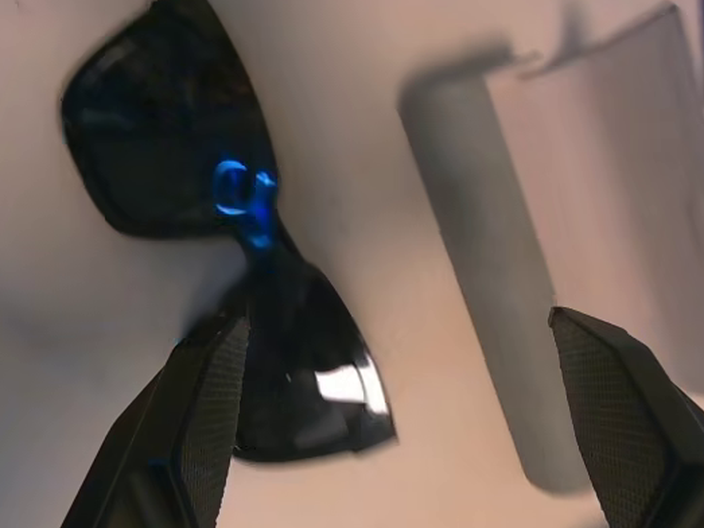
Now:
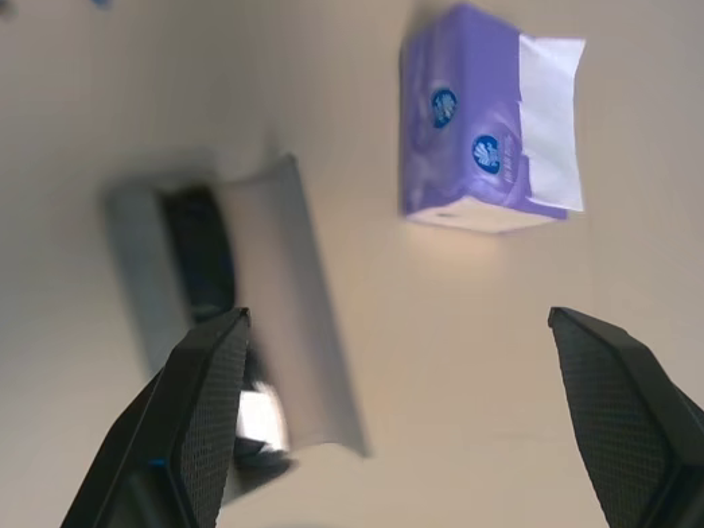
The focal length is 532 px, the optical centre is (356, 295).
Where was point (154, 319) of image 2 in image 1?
[469, 254]
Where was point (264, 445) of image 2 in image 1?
hidden
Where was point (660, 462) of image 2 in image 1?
on the gripper
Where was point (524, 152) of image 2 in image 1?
out of view
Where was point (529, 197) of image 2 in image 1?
out of view
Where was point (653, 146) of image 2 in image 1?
out of view
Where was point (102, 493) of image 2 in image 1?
on the gripper
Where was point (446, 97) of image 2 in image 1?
out of view
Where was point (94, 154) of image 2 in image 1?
[383, 37]
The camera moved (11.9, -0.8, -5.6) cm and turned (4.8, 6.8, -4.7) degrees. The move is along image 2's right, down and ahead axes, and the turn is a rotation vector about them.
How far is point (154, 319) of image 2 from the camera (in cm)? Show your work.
In image 1: (469, 254)
Lens distortion: small
With the camera's turn undone = (469, 254) rotated by (-4.8, -6.8, 4.7) degrees = (405, 306)
Shift in x = 405 - 154 = 251 px
Pixels from centre = 405 - 356 = 49 px
Depth = (focal length * move right - pixels from centre * move ahead) / shift = (532 * 11.9 - 49 * (-5.6)) / 251 = (6330.8 - (-274.4)) / 251 = 6605.2 / 251 = 26.3 cm
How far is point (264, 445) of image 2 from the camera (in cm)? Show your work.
In image 1: hidden, so can't triangulate
Depth by eye ≈ 26.7 cm
